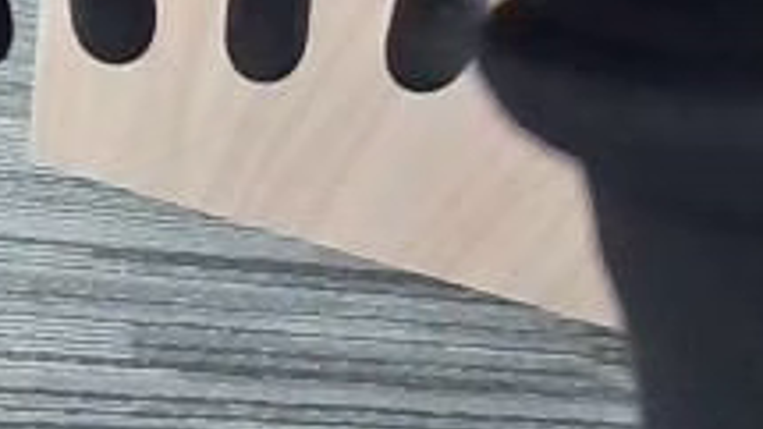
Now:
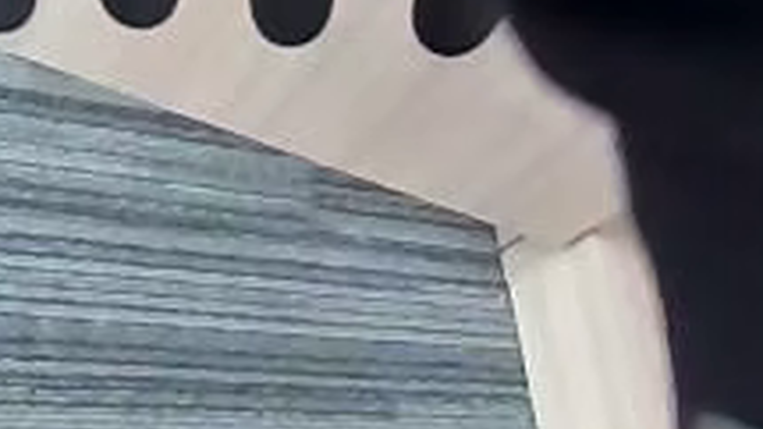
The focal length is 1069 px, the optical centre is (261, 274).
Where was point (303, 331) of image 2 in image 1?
out of view
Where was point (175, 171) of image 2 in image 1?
[453, 333]
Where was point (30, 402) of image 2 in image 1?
out of view
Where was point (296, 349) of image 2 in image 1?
out of view
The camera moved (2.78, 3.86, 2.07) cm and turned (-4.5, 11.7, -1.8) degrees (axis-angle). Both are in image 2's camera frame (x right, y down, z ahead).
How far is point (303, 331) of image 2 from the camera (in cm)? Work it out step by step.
Match in image 1: out of view, so can't triangulate
Depth by eye ≈ 51.4 cm
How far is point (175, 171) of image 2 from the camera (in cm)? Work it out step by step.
Match in image 1: (453, 333)
Lens distortion: small
With the camera's turn undone = (453, 333) rotated by (4.5, -11.7, 1.8) degrees = (232, 251)
Disparity in y = 251 - 171 = 80 px
Pixels from centre = 251 - 274 = -23 px
Depth = (focal length · move down - pixels from centre · move ahead) / disparity = (1069 · 3.86 - (-23) · 2.07) / 80 = (4126.34 - (-47.61)) / 80 = 4173.95 / 80 = 52.2 cm
